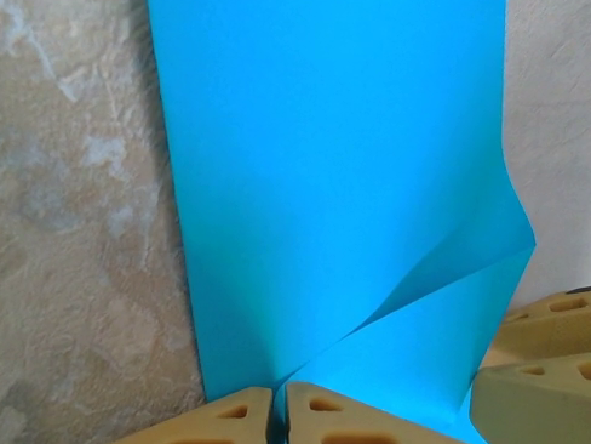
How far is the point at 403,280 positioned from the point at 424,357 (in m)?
0.02

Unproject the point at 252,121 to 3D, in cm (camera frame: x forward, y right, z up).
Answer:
(8.0, -0.7, 1.7)

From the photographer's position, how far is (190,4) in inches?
2.72

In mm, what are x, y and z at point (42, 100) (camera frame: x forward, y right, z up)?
(60, -33, 16)

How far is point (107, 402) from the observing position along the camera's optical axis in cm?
7.2

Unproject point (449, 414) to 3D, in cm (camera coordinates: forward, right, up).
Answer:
(13.4, 4.4, -5.4)

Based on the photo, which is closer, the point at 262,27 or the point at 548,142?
the point at 262,27

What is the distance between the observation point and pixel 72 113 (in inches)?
2.46

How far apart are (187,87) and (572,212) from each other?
0.499 ft

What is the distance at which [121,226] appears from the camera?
69 mm

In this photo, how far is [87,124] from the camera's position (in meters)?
0.06

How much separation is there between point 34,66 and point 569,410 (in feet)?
0.37

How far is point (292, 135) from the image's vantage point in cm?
8.6

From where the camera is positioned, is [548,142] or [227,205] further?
[548,142]

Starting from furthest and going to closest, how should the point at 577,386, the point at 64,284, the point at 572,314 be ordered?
the point at 572,314, the point at 577,386, the point at 64,284

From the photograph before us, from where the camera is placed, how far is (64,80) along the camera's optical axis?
0.201 feet

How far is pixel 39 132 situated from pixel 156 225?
0.02 meters

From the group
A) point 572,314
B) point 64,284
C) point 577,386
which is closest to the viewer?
point 64,284

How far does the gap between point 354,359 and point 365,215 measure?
0.107 feet

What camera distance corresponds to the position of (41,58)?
59mm

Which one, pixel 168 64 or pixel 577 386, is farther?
pixel 577 386

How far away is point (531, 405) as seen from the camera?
10.5 centimetres

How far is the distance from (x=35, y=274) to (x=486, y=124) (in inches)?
4.36
